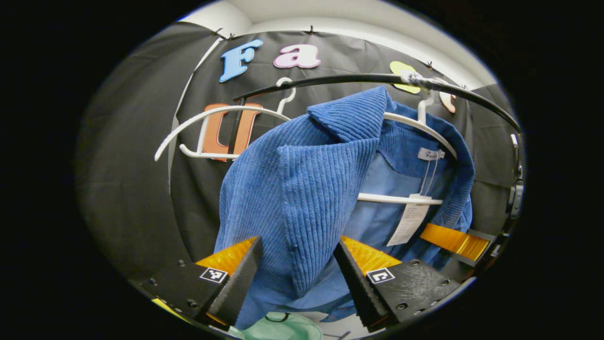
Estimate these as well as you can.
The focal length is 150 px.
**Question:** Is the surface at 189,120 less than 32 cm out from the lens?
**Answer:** yes

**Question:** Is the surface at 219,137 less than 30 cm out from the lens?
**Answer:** no

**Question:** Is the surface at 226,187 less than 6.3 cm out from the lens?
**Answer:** no

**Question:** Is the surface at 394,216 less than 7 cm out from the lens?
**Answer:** no

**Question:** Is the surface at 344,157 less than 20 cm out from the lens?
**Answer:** yes

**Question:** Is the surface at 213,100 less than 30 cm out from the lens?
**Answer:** no

